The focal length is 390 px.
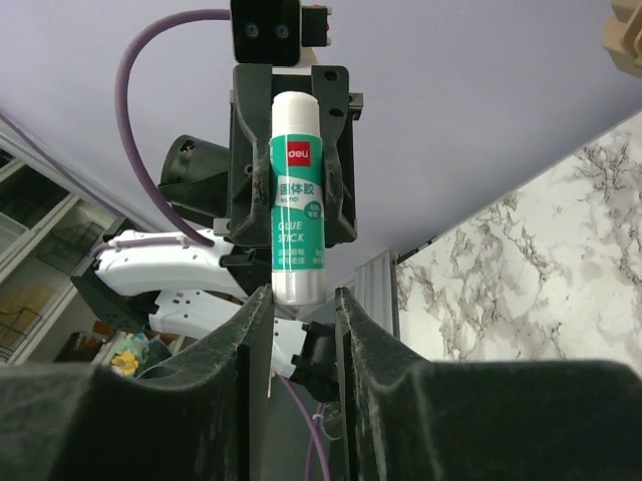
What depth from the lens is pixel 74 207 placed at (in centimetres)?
239.2

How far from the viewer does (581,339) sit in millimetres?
404

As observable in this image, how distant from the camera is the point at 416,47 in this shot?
21.17 inches

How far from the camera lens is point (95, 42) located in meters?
0.565

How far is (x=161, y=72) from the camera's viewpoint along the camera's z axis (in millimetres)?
588

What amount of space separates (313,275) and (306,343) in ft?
1.293

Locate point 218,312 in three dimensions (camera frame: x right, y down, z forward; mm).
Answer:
(-133, 86, 493)

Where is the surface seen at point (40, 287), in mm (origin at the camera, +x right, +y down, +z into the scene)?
(-1544, 239, 2117)

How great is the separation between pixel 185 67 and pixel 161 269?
337 mm

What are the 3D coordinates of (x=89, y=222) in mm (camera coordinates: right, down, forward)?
(-1462, -127, 2432)

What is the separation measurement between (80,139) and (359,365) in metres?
0.765

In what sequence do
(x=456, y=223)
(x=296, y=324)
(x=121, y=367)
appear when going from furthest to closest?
(x=121, y=367), (x=456, y=223), (x=296, y=324)

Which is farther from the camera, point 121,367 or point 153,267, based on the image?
point 121,367

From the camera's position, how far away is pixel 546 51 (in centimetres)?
52.3

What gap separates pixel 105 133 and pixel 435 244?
595mm

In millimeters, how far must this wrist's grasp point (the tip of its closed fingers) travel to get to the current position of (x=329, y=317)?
664

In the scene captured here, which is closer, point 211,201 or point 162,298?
point 211,201

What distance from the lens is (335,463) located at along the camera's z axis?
0.558 metres

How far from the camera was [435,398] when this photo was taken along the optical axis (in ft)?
0.108

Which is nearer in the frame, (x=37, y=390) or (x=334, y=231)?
(x=37, y=390)

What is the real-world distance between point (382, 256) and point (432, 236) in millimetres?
105

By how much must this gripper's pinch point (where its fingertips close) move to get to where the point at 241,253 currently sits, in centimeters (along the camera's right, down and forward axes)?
(-7.0, -1.1, 21.3)

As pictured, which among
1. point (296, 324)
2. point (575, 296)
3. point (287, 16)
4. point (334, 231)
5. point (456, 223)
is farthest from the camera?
point (456, 223)

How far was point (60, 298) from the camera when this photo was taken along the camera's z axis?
2.119m

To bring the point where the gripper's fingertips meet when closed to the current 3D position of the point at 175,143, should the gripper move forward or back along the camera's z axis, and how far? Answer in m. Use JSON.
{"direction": "forward", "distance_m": 0.143}

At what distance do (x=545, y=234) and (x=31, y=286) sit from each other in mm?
2460

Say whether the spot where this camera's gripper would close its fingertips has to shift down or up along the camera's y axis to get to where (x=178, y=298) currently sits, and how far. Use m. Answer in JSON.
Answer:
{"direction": "down", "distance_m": 0.049}
